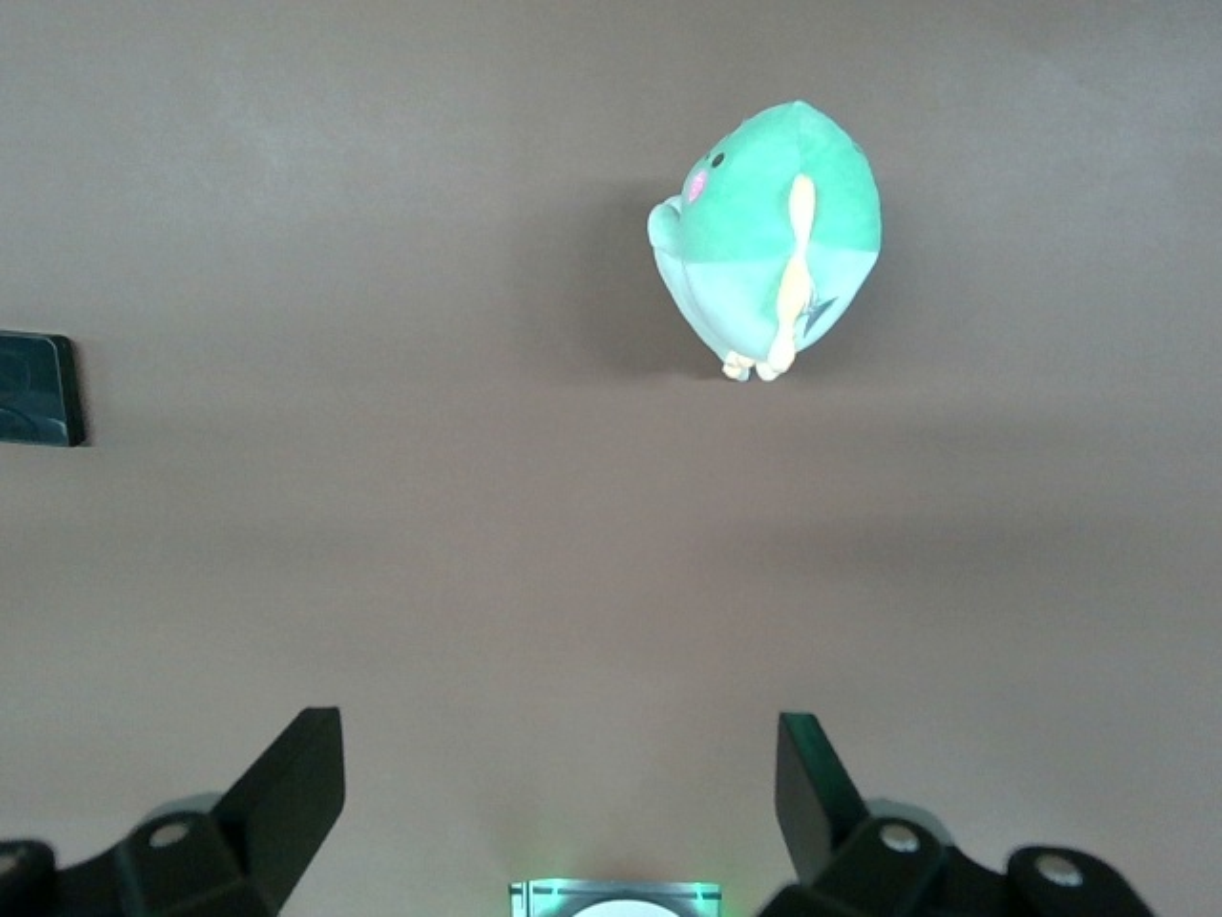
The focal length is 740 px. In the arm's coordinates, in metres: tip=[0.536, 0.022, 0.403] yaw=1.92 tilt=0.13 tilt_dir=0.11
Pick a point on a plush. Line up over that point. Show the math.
Plush: pixel (770, 237)
Going straight down, the gripper lands at: (612, 409)
Gap right in the picture ≈ 0.081 m
Gap up in the picture ≈ 0.114 m
Picture right, in the arm's axes = (cos(yaw), sin(yaw)) = (cos(1.92), sin(1.92)) = (-0.342, 0.940)
Picture up, in the arm's axes = (-sin(yaw), cos(yaw)) = (-0.940, -0.342)
Move = gap right · picture right + gap up · picture up = 0.081 · (-0.342, 0.940) + 0.114 · (-0.940, -0.342) = (-0.135, 0.037) m
Target = tip + move = (0.536, 0.022) + (-0.135, 0.037) = (0.401, 0.059) m
Distance to move = √((-0.135)² + 0.037²) = 0.140 m
Lined up to begin with (within 0.02 m)? 0.140 ≥ 0.02, so no
